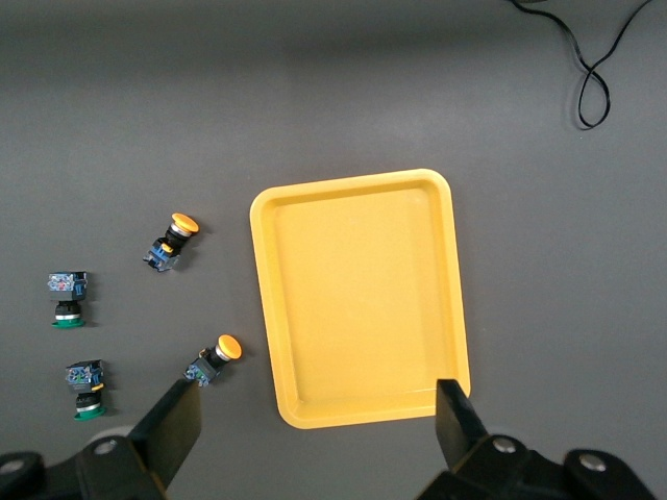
Roughly how far is the spot at [591, 271] from the spot at [321, 304] in the actual scene? Reply in plain English.
Answer:
I get 378 millimeters.
What depth would a depth sensor at the camera report for the yellow tray located at [359, 296]? Reply in plain English.
Answer:
Its depth is about 568 millimeters.
How far back from the lens is the spot at [591, 271]? Reply in plain English.
Answer:
It's 555 millimeters away.
How far off is the spot at [573, 39] from whoever took this picture? Reply in plain English.
Answer:
Maybe 529 millimeters.
For this image, determine the depth of the spot at [493, 389]. Reply in plain English.
Answer:
Estimated at 574 millimeters.
